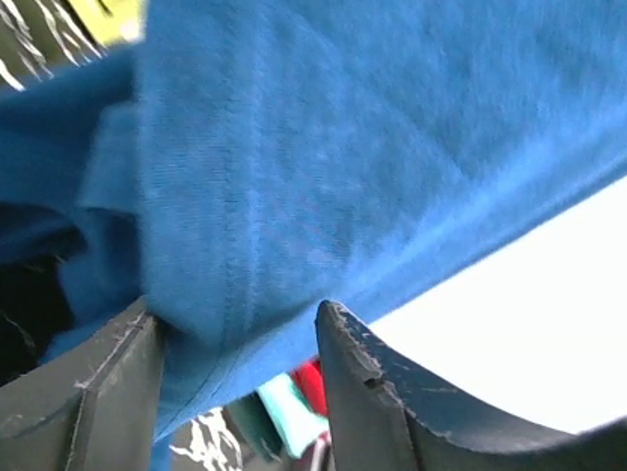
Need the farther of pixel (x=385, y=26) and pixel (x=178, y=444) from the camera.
pixel (x=178, y=444)
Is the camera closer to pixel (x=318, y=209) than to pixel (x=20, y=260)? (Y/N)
Y
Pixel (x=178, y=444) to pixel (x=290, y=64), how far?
12.4 inches
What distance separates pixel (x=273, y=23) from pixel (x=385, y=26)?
1.1 inches
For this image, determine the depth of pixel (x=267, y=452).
18.9 inches
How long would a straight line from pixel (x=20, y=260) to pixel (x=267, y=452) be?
10.3 inches
